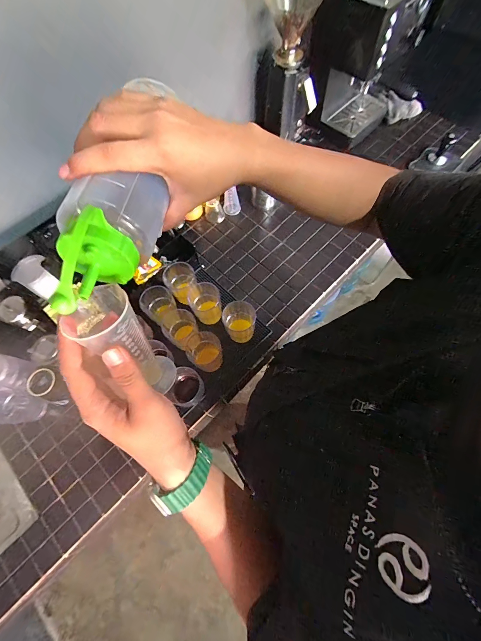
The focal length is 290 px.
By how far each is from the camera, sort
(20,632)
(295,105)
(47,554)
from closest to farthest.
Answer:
(47,554) → (295,105) → (20,632)

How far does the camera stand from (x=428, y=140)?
1.028 metres

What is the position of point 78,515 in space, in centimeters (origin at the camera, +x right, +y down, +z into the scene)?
(-36.6, 43.9, 64.2)

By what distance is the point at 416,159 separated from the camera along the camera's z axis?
3.377 feet

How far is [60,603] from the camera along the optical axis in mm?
1279

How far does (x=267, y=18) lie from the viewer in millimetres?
751

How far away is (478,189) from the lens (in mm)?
289

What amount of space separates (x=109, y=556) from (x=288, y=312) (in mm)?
1440

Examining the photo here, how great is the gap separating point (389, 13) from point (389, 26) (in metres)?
0.059

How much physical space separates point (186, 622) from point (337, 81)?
7.378 ft

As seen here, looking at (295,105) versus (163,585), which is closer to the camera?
(295,105)

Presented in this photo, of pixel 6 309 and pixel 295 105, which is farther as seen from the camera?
pixel 295 105

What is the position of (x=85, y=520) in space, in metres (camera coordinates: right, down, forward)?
(-0.349, 0.452, 0.644)

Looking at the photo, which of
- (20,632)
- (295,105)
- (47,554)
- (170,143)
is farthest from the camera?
(20,632)

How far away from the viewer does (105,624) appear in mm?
1274

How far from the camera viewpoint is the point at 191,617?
4.193 ft

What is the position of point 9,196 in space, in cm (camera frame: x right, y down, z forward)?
(-66.8, -35.8, 82.4)

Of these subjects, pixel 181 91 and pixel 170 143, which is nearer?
pixel 170 143

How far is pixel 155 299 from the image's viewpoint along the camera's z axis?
75.1 cm

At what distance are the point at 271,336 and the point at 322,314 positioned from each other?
0.957 metres

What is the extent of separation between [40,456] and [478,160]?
265.2cm

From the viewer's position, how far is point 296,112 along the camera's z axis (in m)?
0.910

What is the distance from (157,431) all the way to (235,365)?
1.652ft
